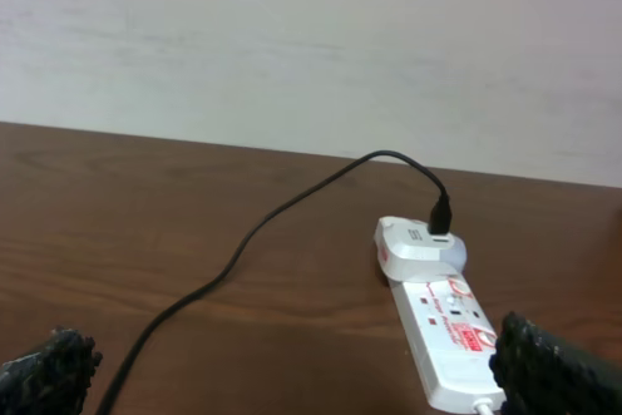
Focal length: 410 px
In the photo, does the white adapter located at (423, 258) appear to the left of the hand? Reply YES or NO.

NO

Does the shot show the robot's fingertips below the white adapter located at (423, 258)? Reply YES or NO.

YES

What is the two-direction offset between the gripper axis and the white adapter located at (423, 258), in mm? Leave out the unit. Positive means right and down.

[116, 104]

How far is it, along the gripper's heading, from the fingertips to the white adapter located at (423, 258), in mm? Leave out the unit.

220

